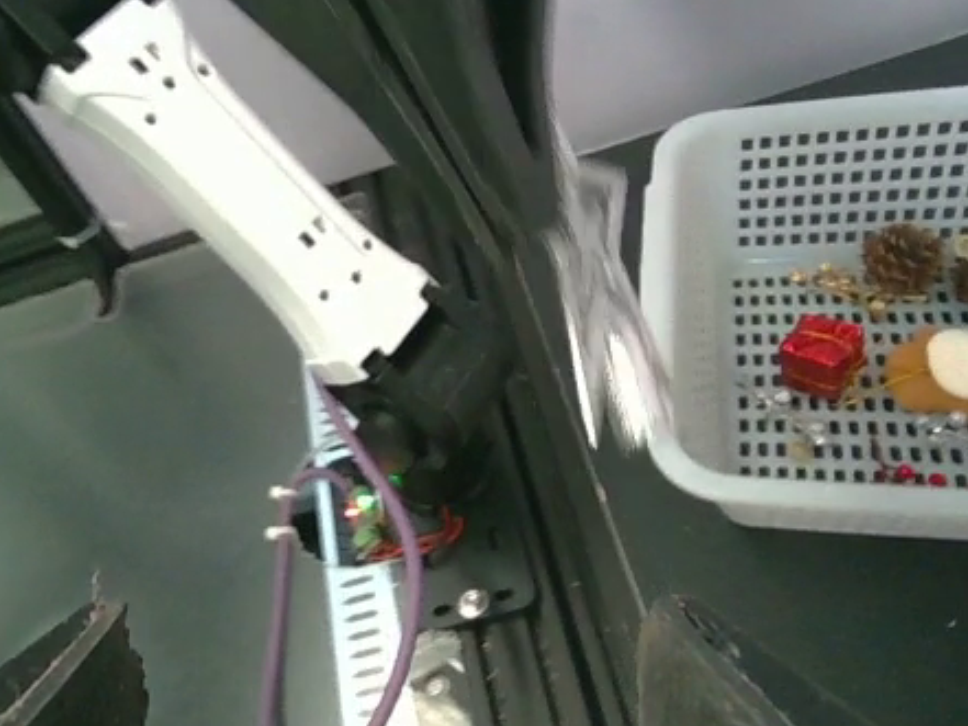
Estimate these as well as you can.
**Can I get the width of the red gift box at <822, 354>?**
4.5 cm.

